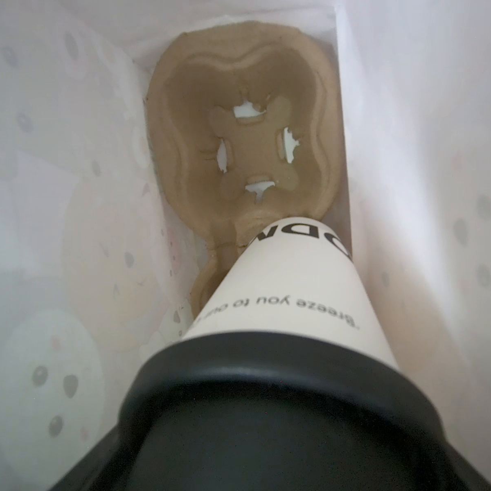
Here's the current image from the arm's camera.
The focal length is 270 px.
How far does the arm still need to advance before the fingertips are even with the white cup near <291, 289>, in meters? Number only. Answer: 0.007
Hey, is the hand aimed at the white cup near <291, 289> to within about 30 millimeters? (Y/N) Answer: N
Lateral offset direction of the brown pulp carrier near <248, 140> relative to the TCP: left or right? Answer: left
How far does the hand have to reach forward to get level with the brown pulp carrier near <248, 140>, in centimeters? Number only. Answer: 14.0
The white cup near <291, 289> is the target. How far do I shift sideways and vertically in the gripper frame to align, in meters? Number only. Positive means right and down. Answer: (0.005, -0.043)
